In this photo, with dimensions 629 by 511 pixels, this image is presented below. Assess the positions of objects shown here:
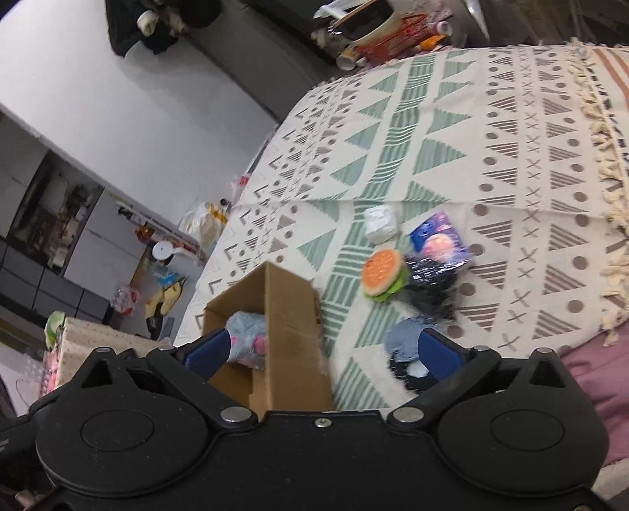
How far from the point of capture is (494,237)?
28.0 cm

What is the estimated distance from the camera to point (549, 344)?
198 mm

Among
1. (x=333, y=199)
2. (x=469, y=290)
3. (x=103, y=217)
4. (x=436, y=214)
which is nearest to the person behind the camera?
(x=469, y=290)

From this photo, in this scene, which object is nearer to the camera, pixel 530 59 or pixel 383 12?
pixel 530 59

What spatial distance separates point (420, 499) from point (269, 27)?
3.267 feet

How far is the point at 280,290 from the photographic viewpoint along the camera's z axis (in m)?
0.337

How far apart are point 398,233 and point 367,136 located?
23.1 cm

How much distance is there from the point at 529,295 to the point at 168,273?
185.1 cm

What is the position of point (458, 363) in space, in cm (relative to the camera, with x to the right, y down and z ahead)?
(4.7, 3.6, 9.0)

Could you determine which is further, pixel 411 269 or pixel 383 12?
pixel 383 12

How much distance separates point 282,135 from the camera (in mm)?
707

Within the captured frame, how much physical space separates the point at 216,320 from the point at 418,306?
11.71 inches

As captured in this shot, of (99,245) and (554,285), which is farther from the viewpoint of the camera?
(99,245)

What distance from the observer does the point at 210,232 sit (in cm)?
137.0

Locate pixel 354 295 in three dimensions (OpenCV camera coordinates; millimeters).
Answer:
(39, 47, 365)

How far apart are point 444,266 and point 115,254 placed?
8.853 feet

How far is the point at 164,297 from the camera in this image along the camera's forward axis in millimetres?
1744

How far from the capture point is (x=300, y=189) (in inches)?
22.19

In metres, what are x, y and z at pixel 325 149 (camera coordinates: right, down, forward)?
(0.005, -0.218, 0.563)

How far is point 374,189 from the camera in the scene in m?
0.423

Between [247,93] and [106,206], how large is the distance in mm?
1568

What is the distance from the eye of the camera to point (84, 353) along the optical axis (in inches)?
23.09

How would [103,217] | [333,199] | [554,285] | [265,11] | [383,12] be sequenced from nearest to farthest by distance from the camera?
[554,285], [333,199], [383,12], [265,11], [103,217]
